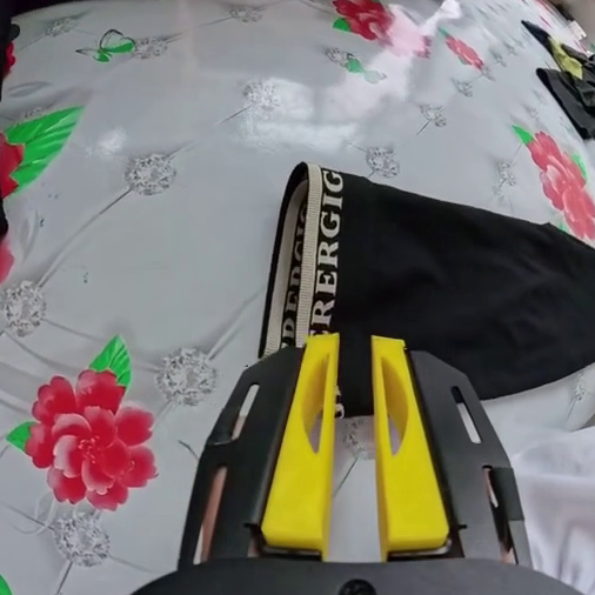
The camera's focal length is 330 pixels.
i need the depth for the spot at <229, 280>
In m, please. 0.231
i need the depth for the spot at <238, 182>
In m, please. 0.253
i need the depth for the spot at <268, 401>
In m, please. 0.091
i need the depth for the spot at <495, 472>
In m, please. 0.061
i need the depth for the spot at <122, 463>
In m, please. 0.177
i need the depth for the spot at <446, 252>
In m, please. 0.283
